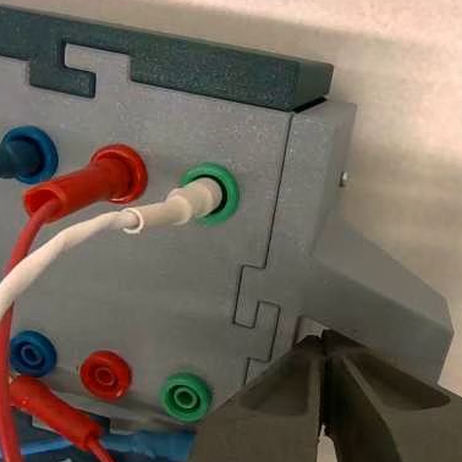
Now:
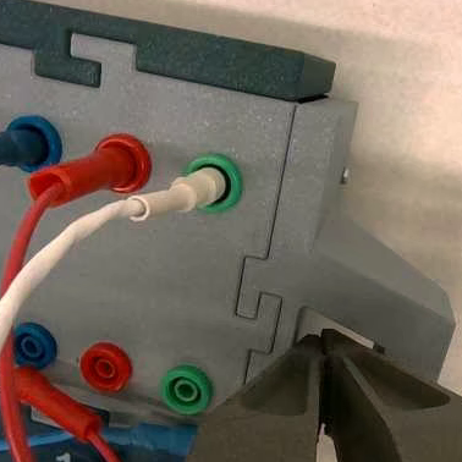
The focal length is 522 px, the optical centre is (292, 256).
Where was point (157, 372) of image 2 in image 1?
[156, 379]
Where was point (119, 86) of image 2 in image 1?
[113, 96]
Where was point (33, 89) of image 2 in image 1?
[28, 100]
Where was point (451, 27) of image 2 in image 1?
[450, 27]
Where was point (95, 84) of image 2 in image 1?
[90, 95]
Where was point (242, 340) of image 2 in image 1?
[240, 348]
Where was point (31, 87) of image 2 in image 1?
[26, 98]
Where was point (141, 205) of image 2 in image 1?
[135, 218]
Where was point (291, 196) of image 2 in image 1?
[288, 206]
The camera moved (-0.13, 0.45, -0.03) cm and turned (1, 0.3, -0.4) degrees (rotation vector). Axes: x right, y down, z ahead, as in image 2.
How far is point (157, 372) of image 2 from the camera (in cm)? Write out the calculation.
In image 1: (156, 379)
Lens distortion: small
With the camera's turn undone = (156, 379) rotated by (-1, -0.3, 0.4) degrees = (152, 388)
Parallax in y = 388 − 372 = 16 px
Pixels from centre = 388 − 256 = 132 px
Depth = (focal length × move down − pixels from centre × move ahead) / parallax = (522 × 0.45 − 132 × (-0.03)) / 16 = (234.9 − (-3.96)) / 16 = 238.86 / 16 = 14.9 cm
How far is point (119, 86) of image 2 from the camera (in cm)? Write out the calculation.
In image 1: (113, 96)
Lens distortion: small
With the camera's turn undone = (113, 96) rotated by (-1, -0.3, 0.4) degrees = (112, 104)
Parallax in y = 104 − 86 = 18 px
Pixels from centre = 104 − 256 = -152 px
Depth = (focal length × move down − pixels from centre × move ahead) / parallax = (522 × 0.45 − (-152) × (-0.03)) / 18 = (234.9 − 4.56) / 18 = 230.34 / 18 = 12.8 cm
